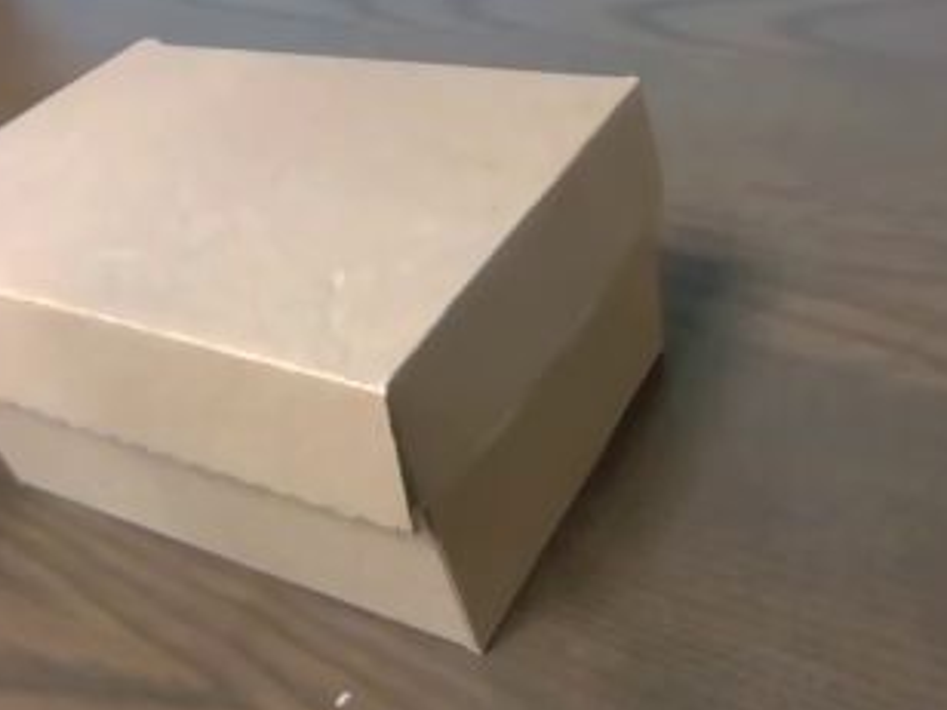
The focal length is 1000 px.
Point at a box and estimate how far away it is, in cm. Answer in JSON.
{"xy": [265, 287], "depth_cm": 22.8}
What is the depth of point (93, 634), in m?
0.298
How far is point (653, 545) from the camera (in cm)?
28.8
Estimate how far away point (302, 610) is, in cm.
29.2
